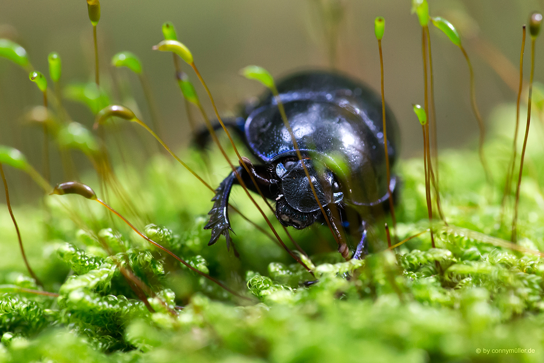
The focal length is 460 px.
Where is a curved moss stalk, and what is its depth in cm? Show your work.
Location: (190, 61)
Edge pixels: (172, 40), (311, 273)
Size in the image = √((311 − 172)² + (273 − 40)²) = 271 px
Physical size ≈ 1.4 cm
Depth = focal length × physical size ÷ size in the image = 460 × 1.4 ÷ 271 = 2.4 cm
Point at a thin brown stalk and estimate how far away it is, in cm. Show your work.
Location: (426, 134)
Edge pixels: (423, 28), (433, 247)
Size in the image = √((433 − 423)² + (247 − 28)²) = 219 px
Physical size ≈ 1.3 cm
Depth = focal length × physical size ÷ size in the image = 460 × 1.3 ÷ 219 = 2.7 cm
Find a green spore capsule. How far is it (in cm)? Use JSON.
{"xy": [74, 189], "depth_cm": 2.3}
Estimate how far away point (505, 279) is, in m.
0.022
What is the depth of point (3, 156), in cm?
2.5
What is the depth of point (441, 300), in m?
0.021
